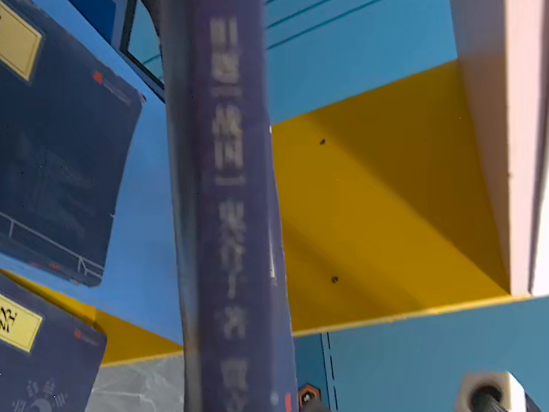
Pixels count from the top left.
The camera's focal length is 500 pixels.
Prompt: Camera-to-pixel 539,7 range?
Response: 15.1 cm

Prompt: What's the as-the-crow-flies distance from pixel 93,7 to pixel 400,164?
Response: 41.6 cm

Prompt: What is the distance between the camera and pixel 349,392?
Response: 74.6 cm

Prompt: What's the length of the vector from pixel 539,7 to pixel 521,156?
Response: 7.3 cm

